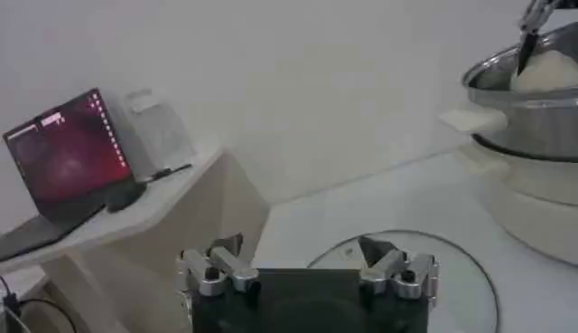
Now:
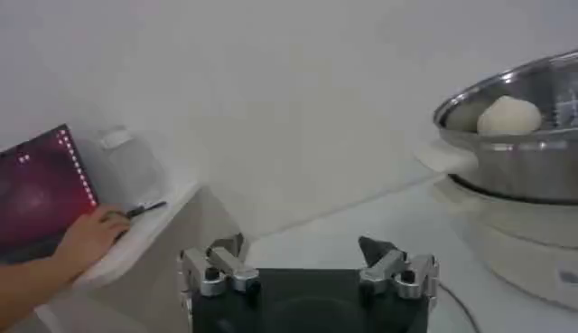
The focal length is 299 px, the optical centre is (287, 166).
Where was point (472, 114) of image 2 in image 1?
[506, 75]
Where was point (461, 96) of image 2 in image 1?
[493, 59]
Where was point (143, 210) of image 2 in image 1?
[169, 172]
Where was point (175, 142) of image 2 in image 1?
[200, 107]
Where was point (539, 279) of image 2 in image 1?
[560, 240]
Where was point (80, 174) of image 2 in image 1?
[111, 137]
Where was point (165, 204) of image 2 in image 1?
[190, 166]
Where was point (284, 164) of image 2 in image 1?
[305, 130]
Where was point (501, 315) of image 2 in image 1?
[518, 274]
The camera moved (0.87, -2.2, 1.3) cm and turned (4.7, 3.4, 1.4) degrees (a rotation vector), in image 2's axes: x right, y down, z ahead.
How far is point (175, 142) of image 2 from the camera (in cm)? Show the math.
In image 1: (200, 107)
Lens distortion: small
With the camera's turn undone = (200, 107) rotated by (-4.7, -3.4, -1.4) degrees = (180, 134)
Disparity in y = 134 − 142 = -8 px, too small to triangulate
Depth ≈ 73.4 cm
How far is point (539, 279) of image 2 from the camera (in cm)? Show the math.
In image 1: (560, 240)
Lens distortion: small
With the camera's turn undone = (560, 240) rotated by (-4.7, -3.4, -1.4) degrees = (537, 256)
Disparity in y = 256 − 279 = -23 px
Pixels from centre = 256 − 166 = 90 px
Depth = (focal length × move down − pixels from centre × move ahead) / disparity = (299 × (-2.2) − 90 × 1.3) / (-23) = (-657.8 − 117) / (-23) = -774.8 / (-23) = 33.7 cm
